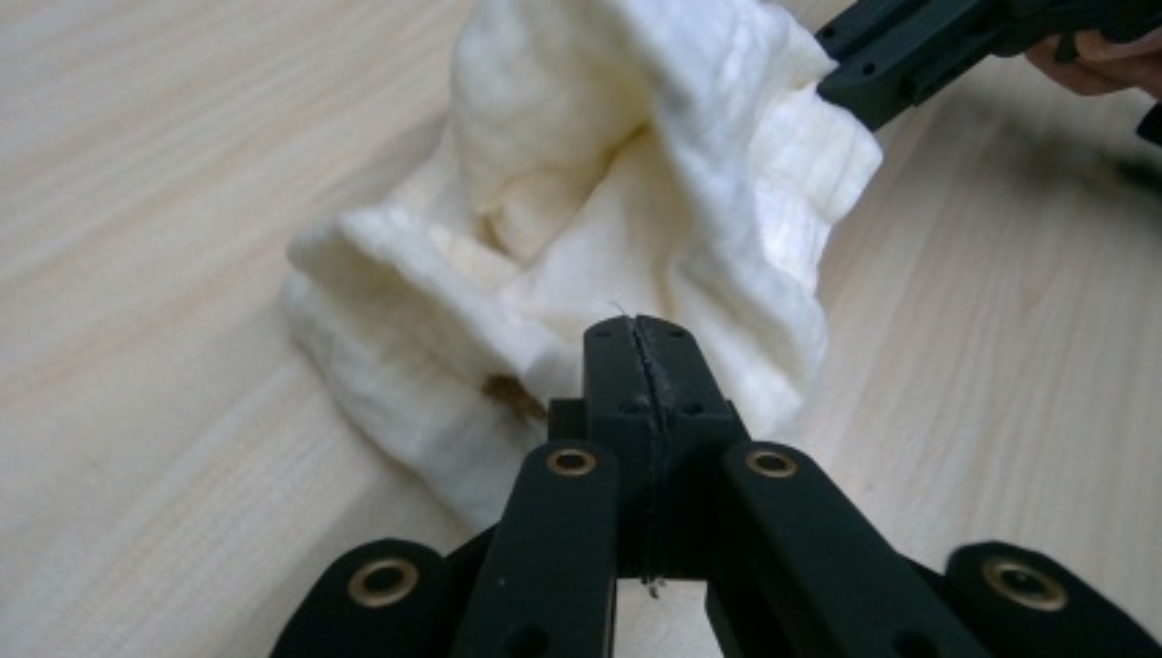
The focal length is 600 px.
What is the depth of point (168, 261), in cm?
14.6
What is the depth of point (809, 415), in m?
0.163
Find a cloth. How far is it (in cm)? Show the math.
Position in the image: (642, 174)
Edges: (447, 126), (801, 402)
Size in the image = sqrt((801 - 447)^2 + (402 - 126)^2) = 449 px
Real size: about 9.5 cm
Depth = focal length * real size / size in the image = 600 * 9.5 / 449 = 12.7 cm
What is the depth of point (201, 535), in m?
0.120
